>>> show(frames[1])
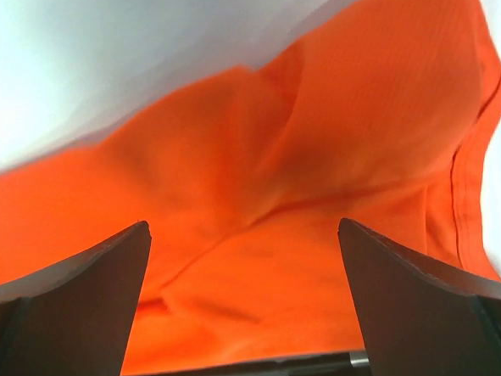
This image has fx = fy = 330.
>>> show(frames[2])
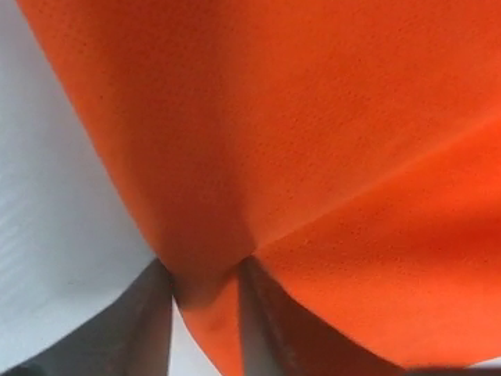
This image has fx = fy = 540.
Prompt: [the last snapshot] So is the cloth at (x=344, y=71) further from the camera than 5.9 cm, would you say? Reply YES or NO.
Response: YES

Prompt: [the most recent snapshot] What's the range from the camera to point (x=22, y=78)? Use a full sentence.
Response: Point (x=22, y=78) lies at roughly 10.5 cm from the camera.

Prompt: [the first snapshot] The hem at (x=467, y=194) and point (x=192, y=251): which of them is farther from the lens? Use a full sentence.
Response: From the camera's viewpoint, the farther of the hem at (x=467, y=194) and point (x=192, y=251) is point (x=192, y=251).

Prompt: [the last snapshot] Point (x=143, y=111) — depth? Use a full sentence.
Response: Relative to the camera, point (x=143, y=111) sits at a depth of 11.7 cm.

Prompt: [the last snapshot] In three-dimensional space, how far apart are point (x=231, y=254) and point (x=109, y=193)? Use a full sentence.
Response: The 3D distance between point (x=231, y=254) and point (x=109, y=193) comes to 3.8 cm.

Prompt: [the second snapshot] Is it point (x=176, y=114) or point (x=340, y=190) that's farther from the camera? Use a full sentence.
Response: Ranking point (x=176, y=114) and point (x=340, y=190) by depth, the farther comes out as point (x=340, y=190).

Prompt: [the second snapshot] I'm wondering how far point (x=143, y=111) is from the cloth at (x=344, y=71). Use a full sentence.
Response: Point (x=143, y=111) lies at a distance from the cloth at (x=344, y=71) of about 4.7 cm.

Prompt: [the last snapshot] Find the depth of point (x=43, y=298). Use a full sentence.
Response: Point (x=43, y=298) has a depth from the camera of 13.8 cm.

